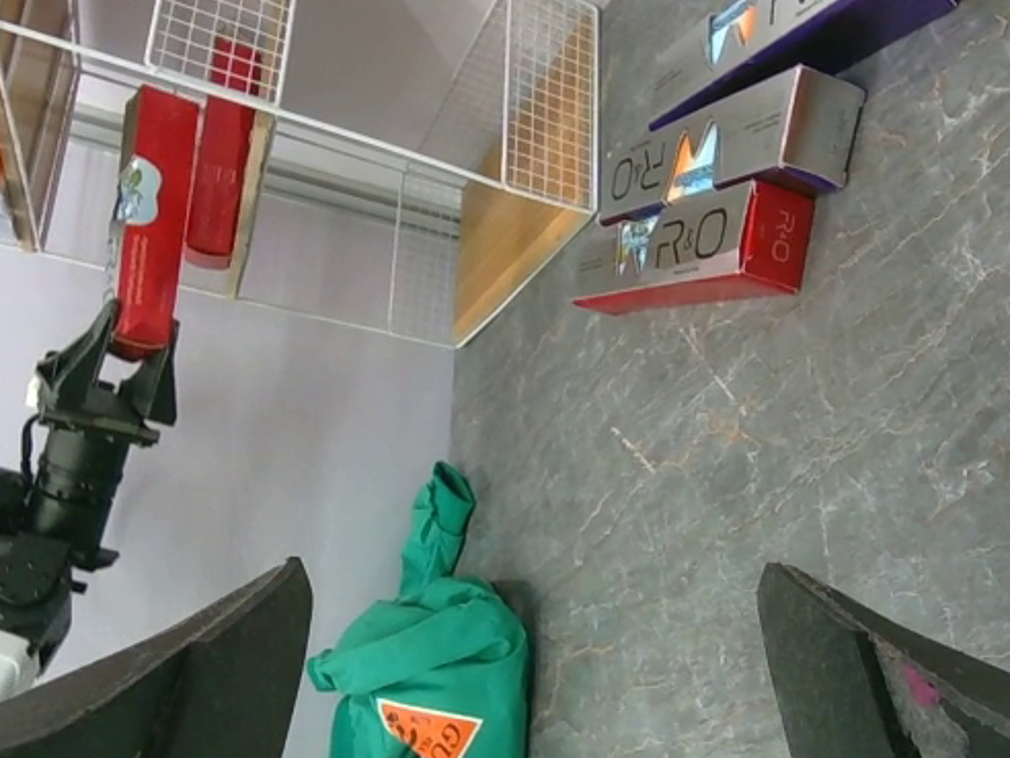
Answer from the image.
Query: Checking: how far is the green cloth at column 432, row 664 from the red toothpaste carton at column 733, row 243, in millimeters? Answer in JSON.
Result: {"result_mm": 382}
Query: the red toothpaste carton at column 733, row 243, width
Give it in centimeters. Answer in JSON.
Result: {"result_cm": 5.9}
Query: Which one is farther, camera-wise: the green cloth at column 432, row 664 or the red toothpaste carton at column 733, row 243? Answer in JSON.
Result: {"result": "green cloth"}
